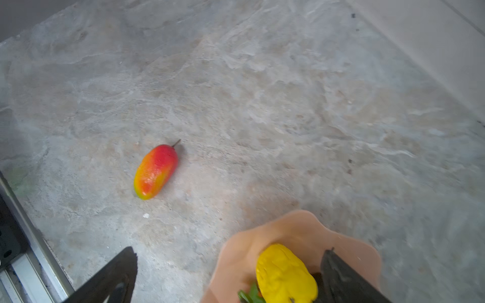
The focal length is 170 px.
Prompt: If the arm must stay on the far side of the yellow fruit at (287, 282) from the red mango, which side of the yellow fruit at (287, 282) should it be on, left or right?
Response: Right

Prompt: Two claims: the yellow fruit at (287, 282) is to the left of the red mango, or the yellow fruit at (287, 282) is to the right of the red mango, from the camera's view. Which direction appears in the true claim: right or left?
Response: Right

